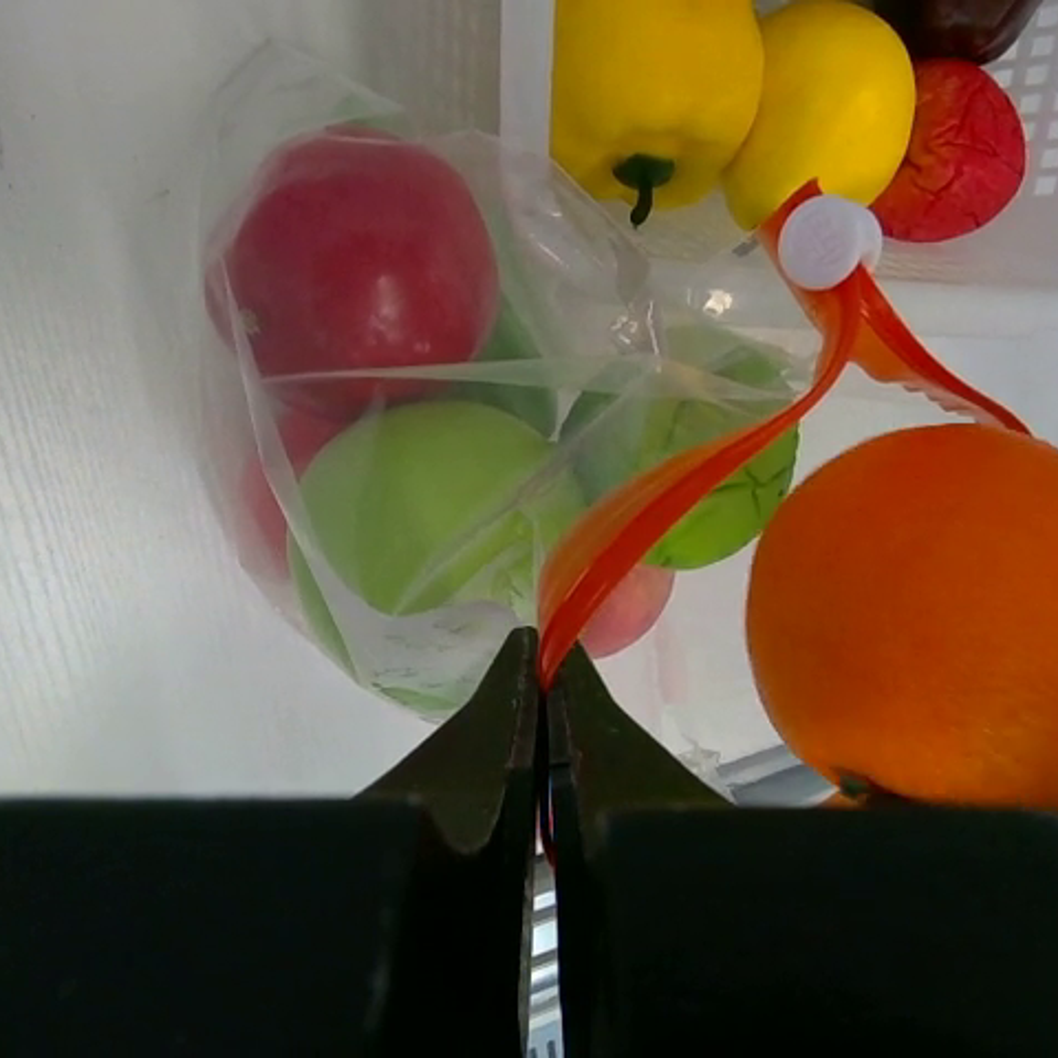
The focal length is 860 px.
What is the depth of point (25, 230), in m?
0.269
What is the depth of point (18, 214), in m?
0.267
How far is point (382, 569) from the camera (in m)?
0.204
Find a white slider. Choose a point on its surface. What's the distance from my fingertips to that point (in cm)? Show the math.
Where the fingertips would meet: at (550, 648), depth ~ 14.9 cm
White slider: at (829, 236), depth ~ 14.8 cm
Ahead = object depth - fingertip depth = 14.8 - 14.9 = -0.1 cm
Right of the fingertips ~ 4.9 cm
Down from the fingertips ~ -7.1 cm
Total distance = sqrt(ahead**2 + right**2 + down**2) = sqrt((-0.1)**2 + 4.9**2 + (-7.1)**2) = 8.6 cm
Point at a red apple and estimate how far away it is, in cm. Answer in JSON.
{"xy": [966, 159], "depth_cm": 30.8}
